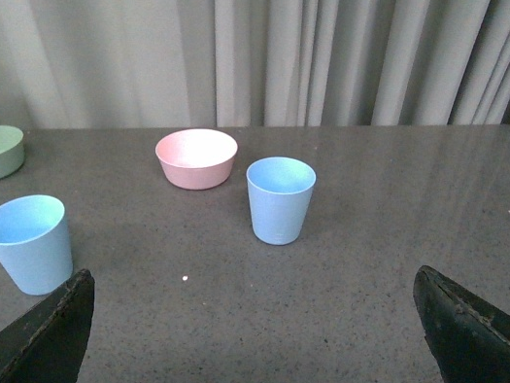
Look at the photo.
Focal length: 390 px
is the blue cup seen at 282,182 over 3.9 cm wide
yes

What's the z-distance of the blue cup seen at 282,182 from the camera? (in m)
0.472 m

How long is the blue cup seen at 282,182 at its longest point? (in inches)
4.0 in

